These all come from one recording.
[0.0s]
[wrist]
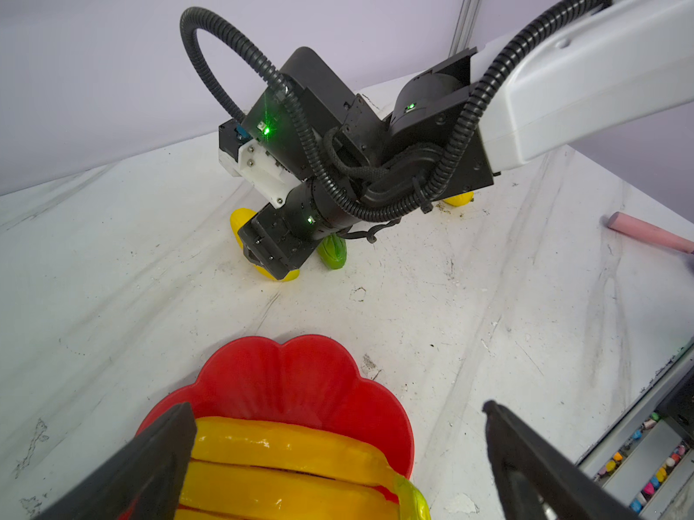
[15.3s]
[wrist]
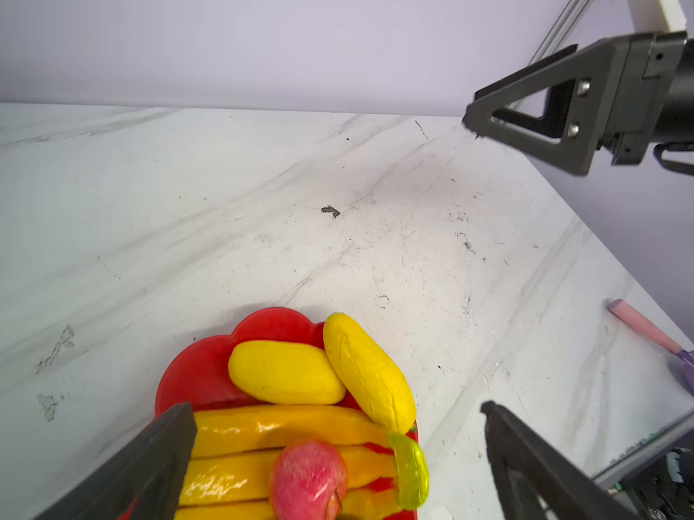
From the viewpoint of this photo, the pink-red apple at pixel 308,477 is 21 centimetres away.
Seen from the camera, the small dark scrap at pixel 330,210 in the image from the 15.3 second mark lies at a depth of 49 centimetres.
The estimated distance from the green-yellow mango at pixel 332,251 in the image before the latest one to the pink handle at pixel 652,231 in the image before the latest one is 49 centimetres.
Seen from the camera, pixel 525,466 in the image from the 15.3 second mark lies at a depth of 8 centimetres.
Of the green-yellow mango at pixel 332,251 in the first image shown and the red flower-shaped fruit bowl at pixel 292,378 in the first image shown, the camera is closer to the red flower-shaped fruit bowl.
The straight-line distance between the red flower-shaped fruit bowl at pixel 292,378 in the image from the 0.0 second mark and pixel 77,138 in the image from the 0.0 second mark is 55 centimetres.
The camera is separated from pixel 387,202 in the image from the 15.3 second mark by 54 centimetres.
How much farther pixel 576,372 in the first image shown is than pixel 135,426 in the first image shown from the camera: 5 centimetres.
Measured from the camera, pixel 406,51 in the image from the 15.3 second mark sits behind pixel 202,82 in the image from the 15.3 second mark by 9 centimetres.
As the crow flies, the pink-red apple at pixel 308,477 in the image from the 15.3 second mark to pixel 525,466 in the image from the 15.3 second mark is 18 centimetres.
